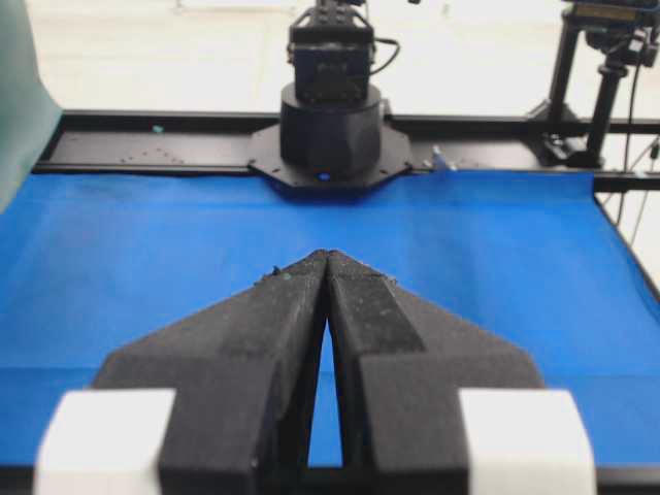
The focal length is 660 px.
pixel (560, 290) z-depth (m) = 0.616
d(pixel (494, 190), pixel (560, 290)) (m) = 0.175
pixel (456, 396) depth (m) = 0.079
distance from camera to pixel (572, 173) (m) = 0.753
